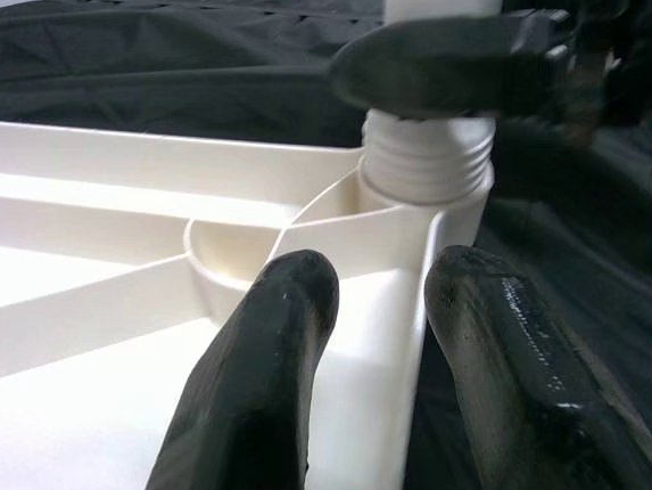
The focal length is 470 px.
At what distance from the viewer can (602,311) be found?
0.199 m

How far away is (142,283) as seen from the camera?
0.188 metres

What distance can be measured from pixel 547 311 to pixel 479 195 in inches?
5.16

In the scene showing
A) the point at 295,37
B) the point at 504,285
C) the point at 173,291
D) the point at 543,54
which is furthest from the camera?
the point at 295,37

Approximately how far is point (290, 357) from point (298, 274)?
0.078 ft

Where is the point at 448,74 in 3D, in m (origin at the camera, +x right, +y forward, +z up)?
(0.034, 0.125, 0.047)

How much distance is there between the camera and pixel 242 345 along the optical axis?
6.3 cm

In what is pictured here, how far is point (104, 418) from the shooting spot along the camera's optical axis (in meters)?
0.170

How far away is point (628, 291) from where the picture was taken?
0.671 feet

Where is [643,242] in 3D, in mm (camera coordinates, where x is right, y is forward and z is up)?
(156, 220, 1)

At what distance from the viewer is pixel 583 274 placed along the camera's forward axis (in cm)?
21.2

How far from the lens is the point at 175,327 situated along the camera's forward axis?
198mm

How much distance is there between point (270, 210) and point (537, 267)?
0.431ft

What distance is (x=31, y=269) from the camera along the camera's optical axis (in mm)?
235

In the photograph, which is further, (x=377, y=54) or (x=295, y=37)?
(x=295, y=37)

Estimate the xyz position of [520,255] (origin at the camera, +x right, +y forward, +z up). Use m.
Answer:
(0.094, 0.220, -0.005)

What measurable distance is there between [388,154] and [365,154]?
14mm

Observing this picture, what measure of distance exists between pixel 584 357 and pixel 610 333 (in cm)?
15.9

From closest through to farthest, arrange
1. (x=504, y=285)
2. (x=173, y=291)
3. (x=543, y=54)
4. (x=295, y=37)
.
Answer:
(x=504, y=285)
(x=543, y=54)
(x=173, y=291)
(x=295, y=37)

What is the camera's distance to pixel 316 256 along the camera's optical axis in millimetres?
99

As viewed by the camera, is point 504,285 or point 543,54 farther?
point 543,54

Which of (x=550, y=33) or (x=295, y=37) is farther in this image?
(x=295, y=37)

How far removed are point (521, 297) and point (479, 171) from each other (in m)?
0.126
